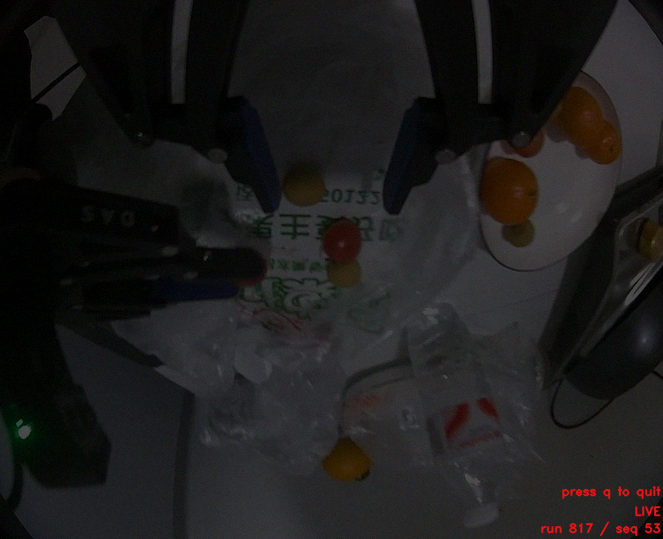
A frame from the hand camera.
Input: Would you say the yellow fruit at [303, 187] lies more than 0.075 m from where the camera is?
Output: Yep.
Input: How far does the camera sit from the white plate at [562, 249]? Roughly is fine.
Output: ~0.18 m.
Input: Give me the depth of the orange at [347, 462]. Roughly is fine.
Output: ~0.39 m.
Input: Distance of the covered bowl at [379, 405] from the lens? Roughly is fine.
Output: ~0.31 m.
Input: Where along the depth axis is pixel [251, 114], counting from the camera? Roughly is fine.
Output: ~0.07 m.
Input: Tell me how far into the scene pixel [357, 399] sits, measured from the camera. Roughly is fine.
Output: ~0.32 m.
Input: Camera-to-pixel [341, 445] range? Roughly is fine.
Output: ~0.41 m.
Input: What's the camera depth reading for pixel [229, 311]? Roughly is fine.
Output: ~0.22 m.
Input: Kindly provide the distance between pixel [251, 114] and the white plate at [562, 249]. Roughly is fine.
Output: ~0.27 m.
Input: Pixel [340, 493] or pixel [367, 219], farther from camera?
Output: Pixel [340, 493].
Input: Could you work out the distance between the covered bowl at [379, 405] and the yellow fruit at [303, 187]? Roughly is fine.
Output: ~0.29 m.
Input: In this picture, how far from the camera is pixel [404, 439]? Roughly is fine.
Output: ~0.29 m.
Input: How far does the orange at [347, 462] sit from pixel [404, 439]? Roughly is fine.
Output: ~0.17 m.
